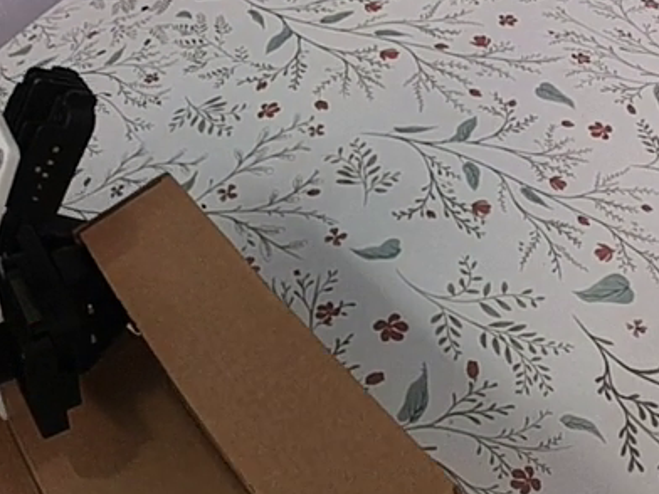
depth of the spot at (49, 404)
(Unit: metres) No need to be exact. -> around 0.21m
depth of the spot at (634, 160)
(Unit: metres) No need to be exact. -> around 0.33m
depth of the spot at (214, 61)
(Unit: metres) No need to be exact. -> around 0.46m
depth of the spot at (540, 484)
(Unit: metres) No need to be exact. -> around 0.24m
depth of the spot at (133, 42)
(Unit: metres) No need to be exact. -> around 0.51m
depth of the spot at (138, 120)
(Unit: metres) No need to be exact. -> around 0.43m
